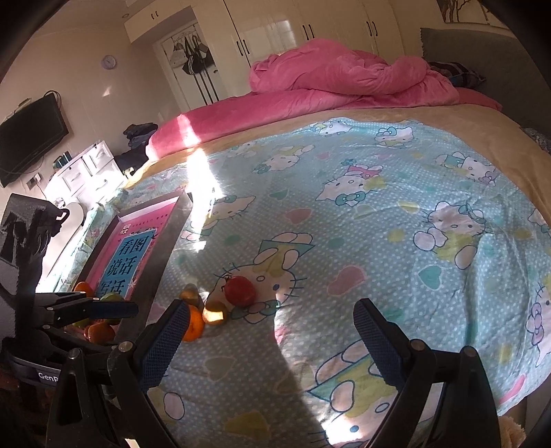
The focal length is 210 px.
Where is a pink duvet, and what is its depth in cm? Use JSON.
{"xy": [322, 75], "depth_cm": 52.6}
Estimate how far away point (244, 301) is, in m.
0.196
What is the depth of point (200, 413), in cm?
13.0
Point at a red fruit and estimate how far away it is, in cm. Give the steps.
Position in the image: (240, 291)
Opposite edges: (234, 276), (244, 306)
Apparent size = √((244 − 234)² + (306 − 276)²) = 32 px
True size ≈ 3.2 cm
Depth = focal length × true size ÷ apparent size = 210 × 3.2 ÷ 32 = 21.0 cm
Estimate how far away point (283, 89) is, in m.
0.744
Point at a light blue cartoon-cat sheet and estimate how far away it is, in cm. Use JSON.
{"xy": [331, 213], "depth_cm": 25.6}
